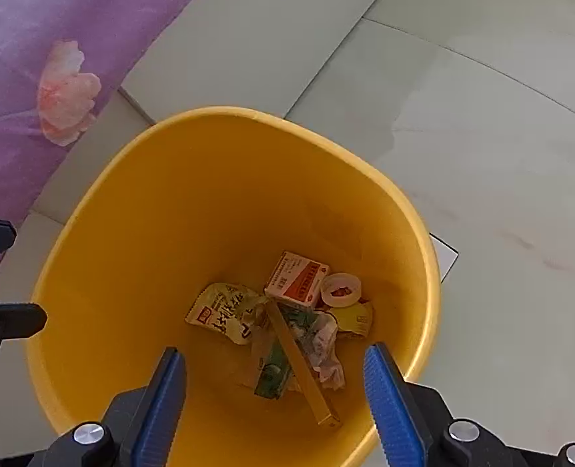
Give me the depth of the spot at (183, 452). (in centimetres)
24.2 centimetres
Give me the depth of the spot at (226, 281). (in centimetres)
40.0 centimetres
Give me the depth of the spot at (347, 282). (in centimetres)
38.4 centimetres
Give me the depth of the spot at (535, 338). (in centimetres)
47.3 centimetres
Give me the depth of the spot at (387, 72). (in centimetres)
64.9 centimetres
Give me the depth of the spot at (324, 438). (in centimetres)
28.5 centimetres
